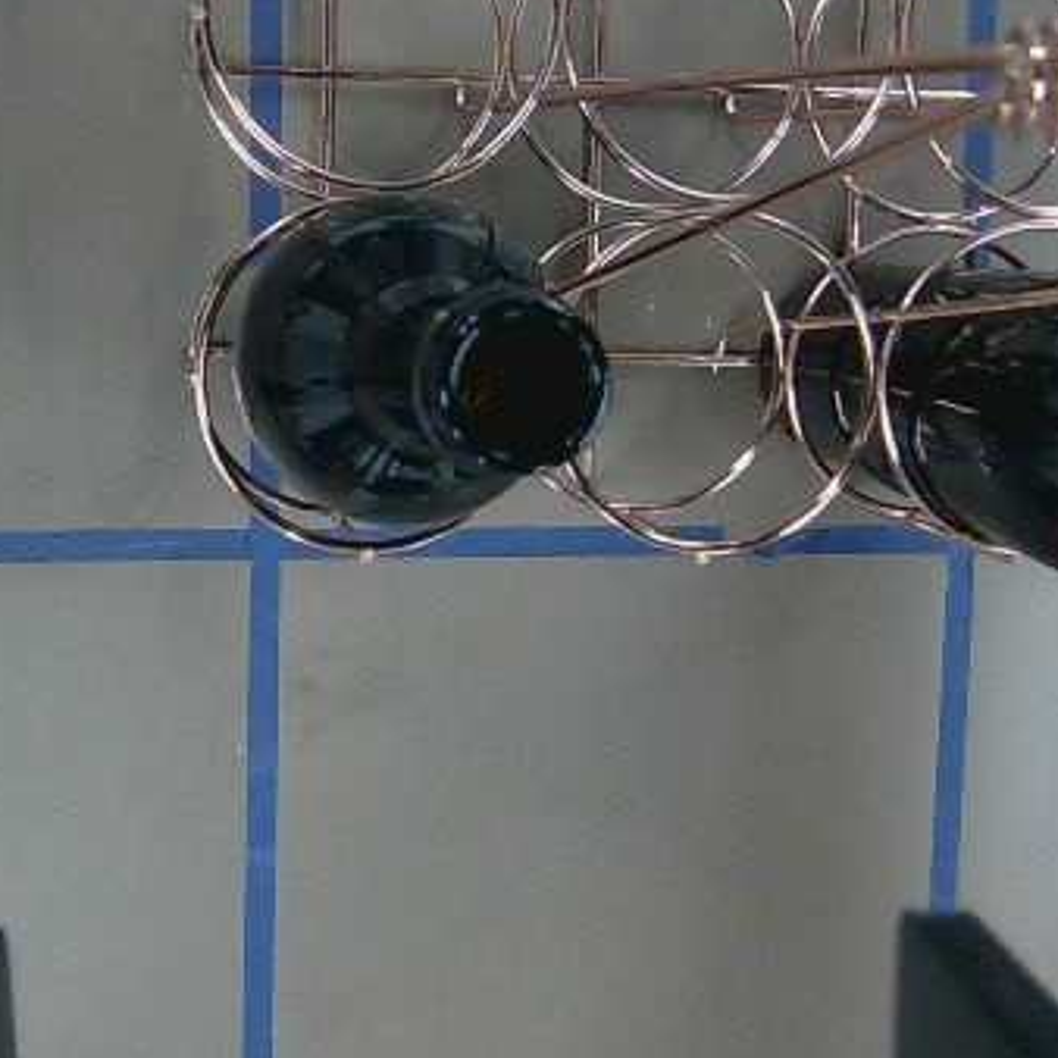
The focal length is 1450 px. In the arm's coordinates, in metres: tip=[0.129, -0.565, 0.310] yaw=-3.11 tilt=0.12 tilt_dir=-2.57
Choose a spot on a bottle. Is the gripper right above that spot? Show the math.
Bottle: at (414, 370)
Where the gripper would land: (275, 571)
Gap right in the picture ≈ 0.009 m
Gap up in the picture ≈ 0.064 m
Picture right, in the arm's axes = (cos(yaw), sin(yaw)) = (cos(-3.11), sin(-3.11)) = (-1.000, -0.032)
Picture up, in the arm's axes = (-sin(yaw), cos(yaw)) = (0.032, -1.000)
Move = gap right × picture right + gap up × picture up = 0.009 × (-1.000, -0.032) + 0.064 × (0.032, -1.000) = (-0.007, -0.064) m
New position = tip + move = (0.129, -0.565) + (-0.007, -0.064) = (0.122, -0.629) m
Distance to move = √((-0.007)² + (-0.064)²) = 0.064 m
Lined up (within 0.02 m)? 0.064 ≥ 0.02, so no
